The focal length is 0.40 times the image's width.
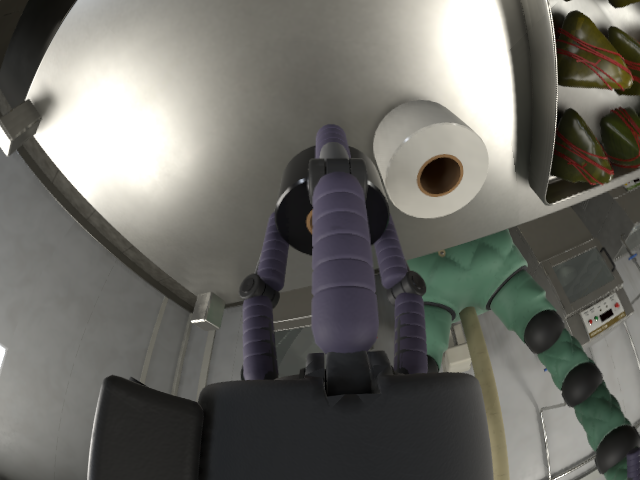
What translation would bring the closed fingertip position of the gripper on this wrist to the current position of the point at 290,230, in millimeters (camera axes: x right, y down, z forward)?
(-20, 13, -5)

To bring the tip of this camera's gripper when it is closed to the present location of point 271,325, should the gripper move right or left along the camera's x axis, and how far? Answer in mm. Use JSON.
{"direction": "left", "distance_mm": 27}

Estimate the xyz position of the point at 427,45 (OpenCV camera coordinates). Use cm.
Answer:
(7.6, -13.7, 13.1)

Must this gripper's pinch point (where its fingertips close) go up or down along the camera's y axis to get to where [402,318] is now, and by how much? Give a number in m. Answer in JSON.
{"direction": "down", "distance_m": 0.051}

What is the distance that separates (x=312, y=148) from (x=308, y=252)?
5.5 centimetres

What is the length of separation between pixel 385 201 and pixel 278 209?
49 millimetres

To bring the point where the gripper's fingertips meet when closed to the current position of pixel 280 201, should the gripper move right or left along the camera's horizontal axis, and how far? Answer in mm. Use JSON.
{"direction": "left", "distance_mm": 24}

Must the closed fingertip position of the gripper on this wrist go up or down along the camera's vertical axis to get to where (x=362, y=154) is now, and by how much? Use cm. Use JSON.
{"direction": "up", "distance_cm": 2.6}

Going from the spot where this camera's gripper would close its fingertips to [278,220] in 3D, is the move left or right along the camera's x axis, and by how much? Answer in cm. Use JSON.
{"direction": "left", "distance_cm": 2.6}

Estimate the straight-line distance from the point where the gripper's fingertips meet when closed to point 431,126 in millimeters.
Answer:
79

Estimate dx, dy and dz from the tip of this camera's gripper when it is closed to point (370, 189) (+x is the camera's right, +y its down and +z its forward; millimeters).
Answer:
(16, -5, -23)

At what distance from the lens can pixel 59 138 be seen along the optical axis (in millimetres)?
157

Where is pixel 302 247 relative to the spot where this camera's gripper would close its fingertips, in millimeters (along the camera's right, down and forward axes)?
(-15, 21, 5)

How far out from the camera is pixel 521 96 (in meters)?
0.145

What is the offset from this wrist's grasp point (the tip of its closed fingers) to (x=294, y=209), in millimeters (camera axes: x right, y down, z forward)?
(-18, 3, -15)

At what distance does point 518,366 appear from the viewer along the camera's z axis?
4.249 feet

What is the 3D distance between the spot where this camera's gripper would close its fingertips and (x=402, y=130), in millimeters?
73

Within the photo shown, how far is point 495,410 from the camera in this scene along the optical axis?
0.410 m

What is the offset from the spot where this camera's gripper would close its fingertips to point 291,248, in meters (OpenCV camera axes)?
(-0.038, 0.027, 0.158)
